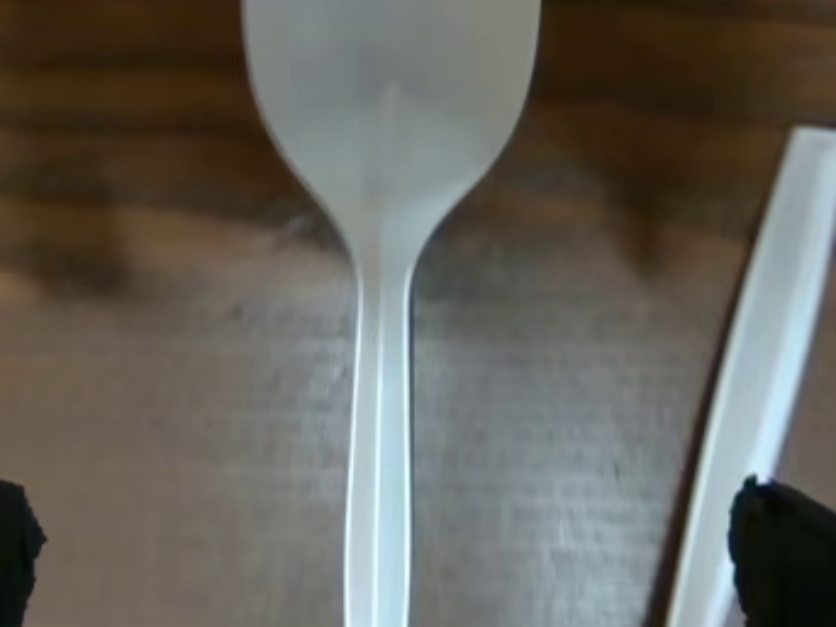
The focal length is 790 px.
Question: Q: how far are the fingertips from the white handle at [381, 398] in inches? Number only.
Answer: 1.4

